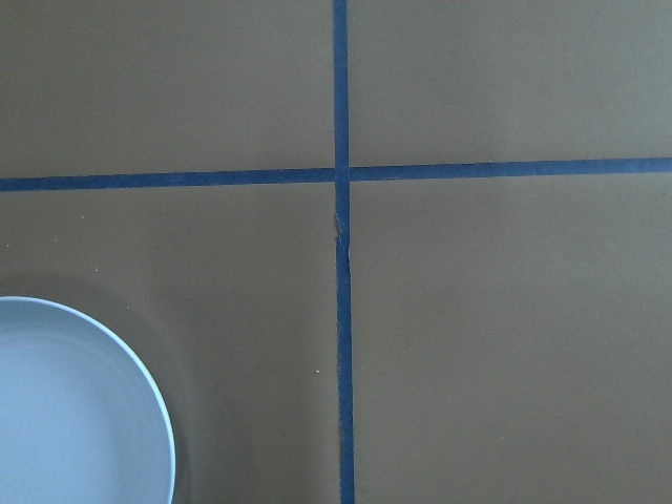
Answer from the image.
what depth is pixel (615, 204) at
Answer:
roughly 340 millimetres
what depth is pixel (639, 344) at
Answer:
roughly 338 millimetres
Tell me how far into the scene pixel (168, 415) sits, measured from the camera.
Answer:
roughly 354 millimetres
What's the distance between pixel (168, 415) and pixel (615, 204)?
Answer:
roughly 353 millimetres
Pixel (192, 323) — depth?
Answer:
roughly 354 millimetres
From where this photo was taken, how far away is pixel (599, 378)?
Answer:
roughly 339 millimetres
So is pixel (652, 148) further from the camera than 200 millimetres, would you say? Return a boolean.
Answer:
true
